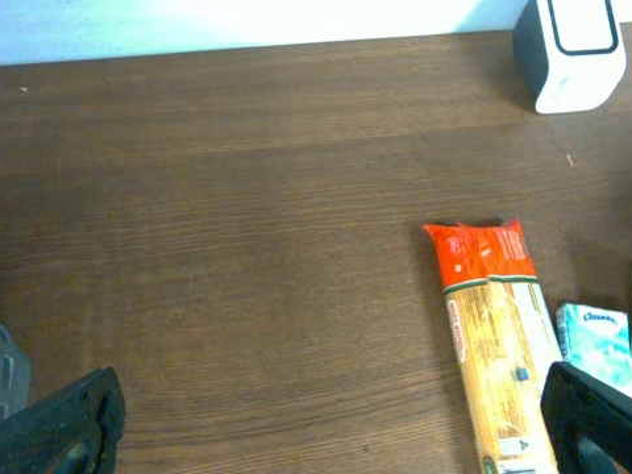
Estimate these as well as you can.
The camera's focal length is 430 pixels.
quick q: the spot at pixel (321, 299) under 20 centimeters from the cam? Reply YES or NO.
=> NO.
